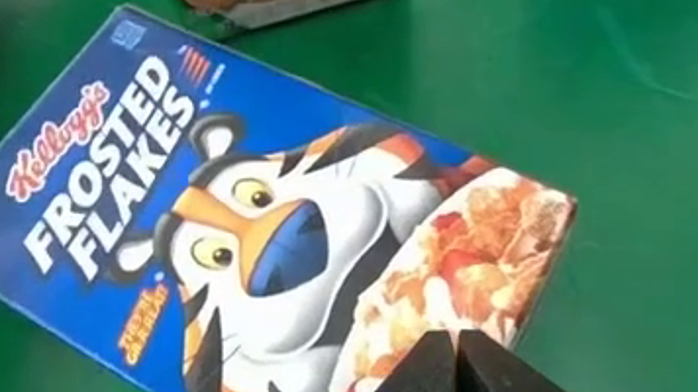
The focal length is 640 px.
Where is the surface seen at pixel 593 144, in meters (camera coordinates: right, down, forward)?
(0.067, -0.014, 0.172)

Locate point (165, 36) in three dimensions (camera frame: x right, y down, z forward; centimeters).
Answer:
(-4.1, -3.5, 14.9)

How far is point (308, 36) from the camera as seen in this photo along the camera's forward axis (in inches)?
8.04

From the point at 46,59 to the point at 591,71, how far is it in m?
0.171

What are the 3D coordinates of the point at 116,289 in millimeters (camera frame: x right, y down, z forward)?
(-44, 18, 124)

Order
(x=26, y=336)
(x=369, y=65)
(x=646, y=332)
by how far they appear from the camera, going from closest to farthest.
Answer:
1. (x=646, y=332)
2. (x=26, y=336)
3. (x=369, y=65)

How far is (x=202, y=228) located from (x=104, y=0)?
0.435 ft

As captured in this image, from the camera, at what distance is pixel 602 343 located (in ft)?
0.474

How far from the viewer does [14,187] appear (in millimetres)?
137

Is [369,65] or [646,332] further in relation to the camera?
[369,65]

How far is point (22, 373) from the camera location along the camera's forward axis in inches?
6.46

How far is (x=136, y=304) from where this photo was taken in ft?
0.399

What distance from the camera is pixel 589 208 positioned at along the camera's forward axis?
6.38 inches

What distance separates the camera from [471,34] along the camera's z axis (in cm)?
19.6

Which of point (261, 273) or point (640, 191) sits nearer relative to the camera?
point (261, 273)

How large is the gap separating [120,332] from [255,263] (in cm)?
2.8

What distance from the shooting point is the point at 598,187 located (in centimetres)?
16.5

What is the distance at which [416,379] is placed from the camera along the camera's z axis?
0.270 ft

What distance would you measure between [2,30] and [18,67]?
0.020 metres

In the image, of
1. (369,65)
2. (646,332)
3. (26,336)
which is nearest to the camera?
(646,332)

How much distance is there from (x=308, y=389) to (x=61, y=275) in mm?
55

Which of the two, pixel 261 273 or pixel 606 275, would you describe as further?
pixel 606 275
